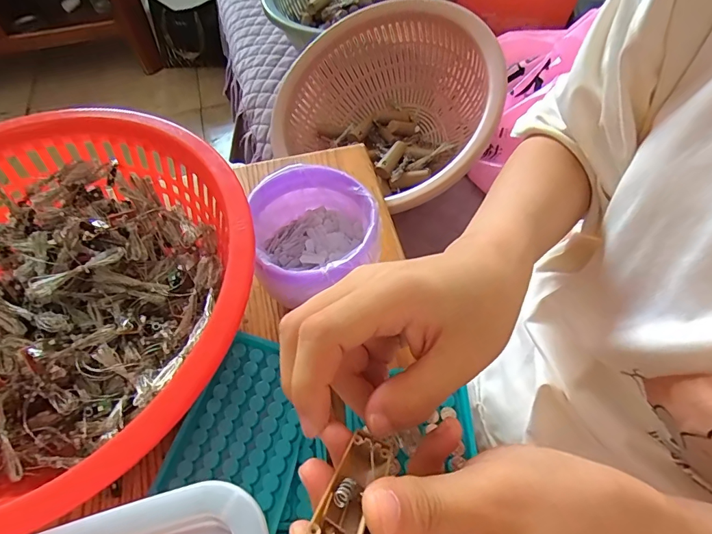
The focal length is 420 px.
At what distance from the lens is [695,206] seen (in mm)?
219

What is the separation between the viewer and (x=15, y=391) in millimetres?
295

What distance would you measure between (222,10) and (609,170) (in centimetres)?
96.4

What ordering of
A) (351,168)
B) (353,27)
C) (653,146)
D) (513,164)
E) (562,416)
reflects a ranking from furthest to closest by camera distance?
(353,27), (351,168), (513,164), (562,416), (653,146)

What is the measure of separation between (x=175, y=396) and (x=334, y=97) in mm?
513

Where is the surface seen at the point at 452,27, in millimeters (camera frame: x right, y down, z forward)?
(114, -287, 516)

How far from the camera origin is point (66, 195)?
1.166ft

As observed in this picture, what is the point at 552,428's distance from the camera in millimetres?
296

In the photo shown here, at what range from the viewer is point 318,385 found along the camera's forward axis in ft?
0.48

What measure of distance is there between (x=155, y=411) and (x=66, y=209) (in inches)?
9.05

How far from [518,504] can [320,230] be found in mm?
282

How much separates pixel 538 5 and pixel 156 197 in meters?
0.68

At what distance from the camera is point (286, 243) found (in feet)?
1.23

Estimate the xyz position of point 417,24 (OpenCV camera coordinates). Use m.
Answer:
(0.077, -0.308, 0.543)

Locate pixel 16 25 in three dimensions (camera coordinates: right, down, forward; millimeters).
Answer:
(-1072, -759, 1264)

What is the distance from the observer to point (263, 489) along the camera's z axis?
0.945 ft

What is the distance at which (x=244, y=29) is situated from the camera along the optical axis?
847 mm

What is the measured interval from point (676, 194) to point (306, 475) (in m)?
0.23

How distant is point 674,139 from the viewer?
224mm

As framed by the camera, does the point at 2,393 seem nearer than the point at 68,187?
Yes

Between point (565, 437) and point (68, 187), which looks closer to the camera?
point (565, 437)

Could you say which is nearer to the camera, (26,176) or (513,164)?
(513,164)

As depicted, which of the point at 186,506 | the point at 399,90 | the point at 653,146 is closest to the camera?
the point at 186,506
